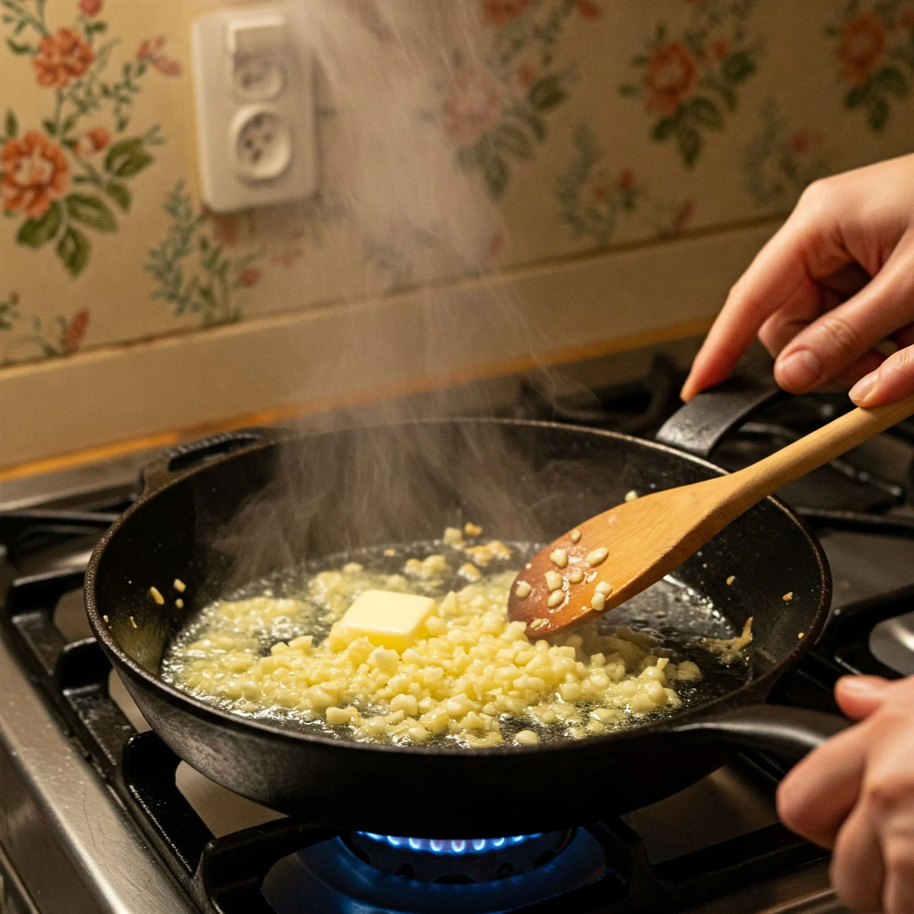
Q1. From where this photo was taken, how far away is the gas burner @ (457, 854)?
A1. About 59.8 centimeters.

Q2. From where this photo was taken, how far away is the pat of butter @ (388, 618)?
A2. About 67.5 centimeters.

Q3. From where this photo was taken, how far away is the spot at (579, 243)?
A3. About 95.0 centimeters.

